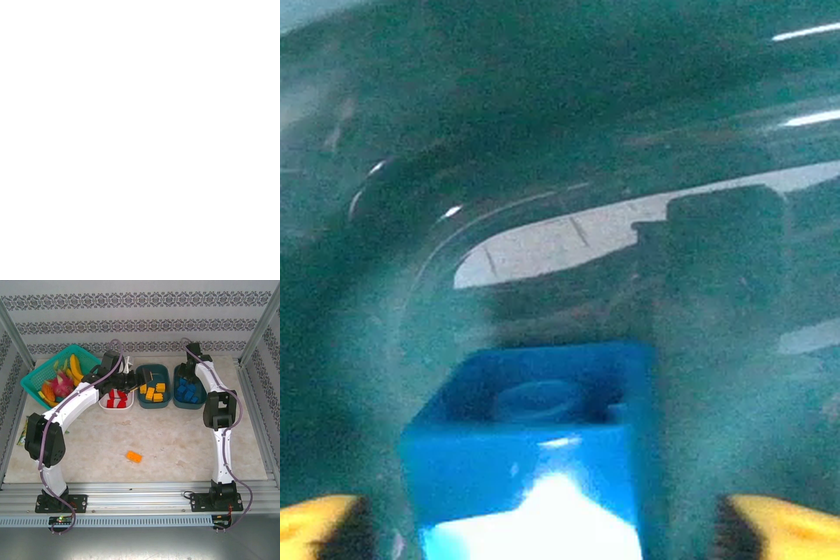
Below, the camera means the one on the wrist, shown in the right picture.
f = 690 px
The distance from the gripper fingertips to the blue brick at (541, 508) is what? 3 millimetres.
